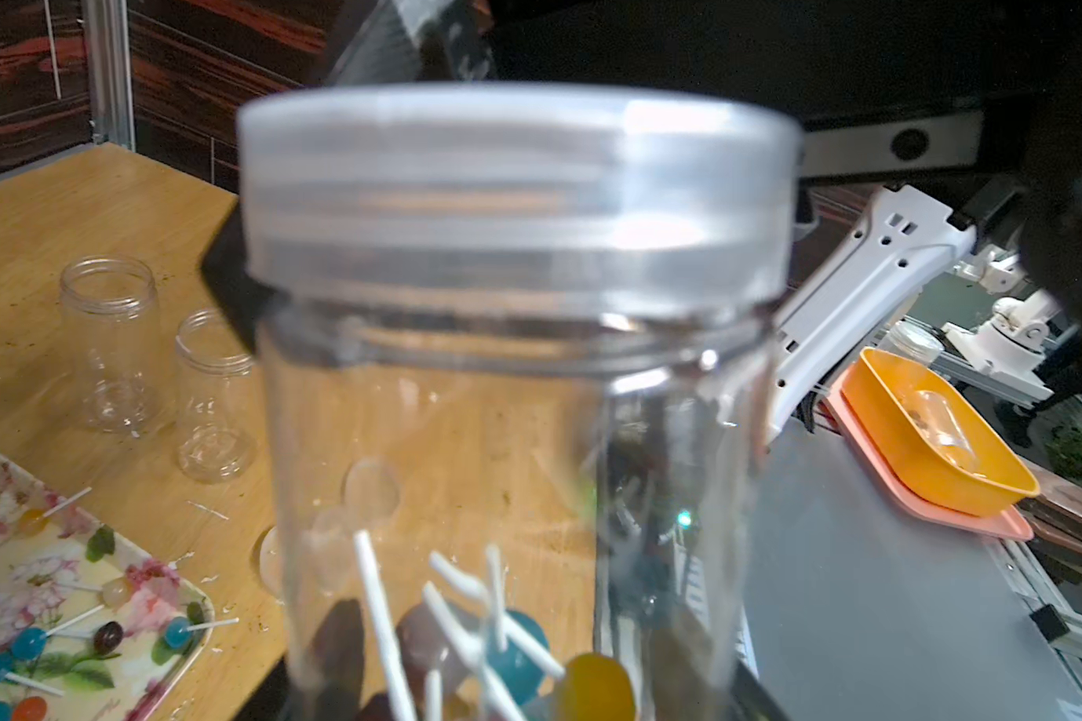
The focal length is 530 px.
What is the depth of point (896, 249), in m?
0.359
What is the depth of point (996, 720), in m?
0.469
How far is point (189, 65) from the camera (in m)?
0.657
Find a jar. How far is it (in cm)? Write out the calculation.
Pixel: (108, 294)
Edge pixels: (105, 256), (121, 431)
Span in pixels = √((121 - 105)² + (431 - 256)²) = 176 px
Physical span ≈ 12.9 cm
Distance from the camera = focal length · physical span / span in pixels = 530 · 12.9 / 176 = 38.8 cm
